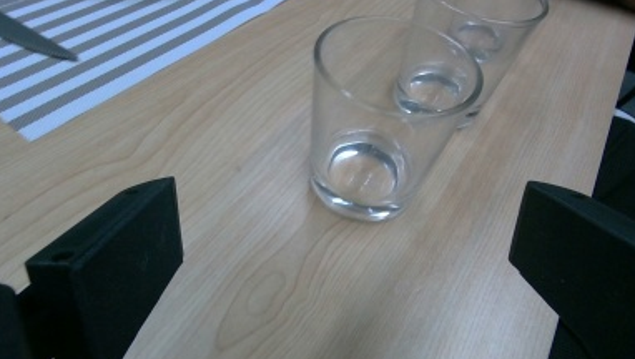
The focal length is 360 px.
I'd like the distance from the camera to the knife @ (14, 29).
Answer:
28.0 centimeters
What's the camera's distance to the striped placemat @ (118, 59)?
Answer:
27.3 centimeters
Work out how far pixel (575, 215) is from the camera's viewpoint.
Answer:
7.6 centimeters
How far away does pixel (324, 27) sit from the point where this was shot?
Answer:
33.0 centimeters
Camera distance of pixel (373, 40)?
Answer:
18.3 centimeters
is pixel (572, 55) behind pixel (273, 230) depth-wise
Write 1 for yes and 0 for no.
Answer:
1
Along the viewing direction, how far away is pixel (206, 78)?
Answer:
26.9 centimeters
